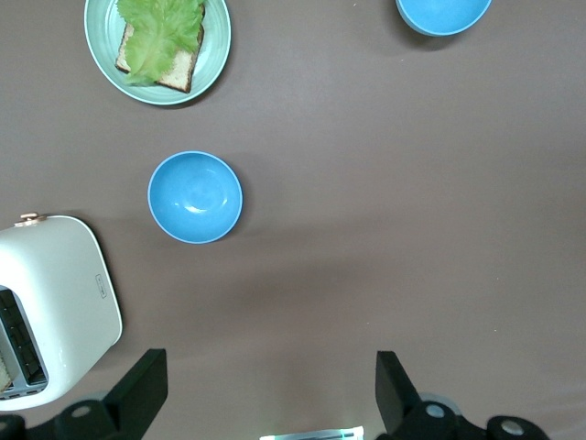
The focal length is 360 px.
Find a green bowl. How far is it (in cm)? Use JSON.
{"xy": [104, 23], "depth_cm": 49.7}
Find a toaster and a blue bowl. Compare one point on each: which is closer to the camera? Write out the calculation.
Toaster: at (59, 312), depth ~ 44.0 cm
Blue bowl: at (194, 190), depth ~ 55.1 cm
Compare the depths: 44.0 < 55.1
Closer to the camera: toaster
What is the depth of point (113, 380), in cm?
62.4
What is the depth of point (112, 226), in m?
0.567
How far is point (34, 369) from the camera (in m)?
0.466
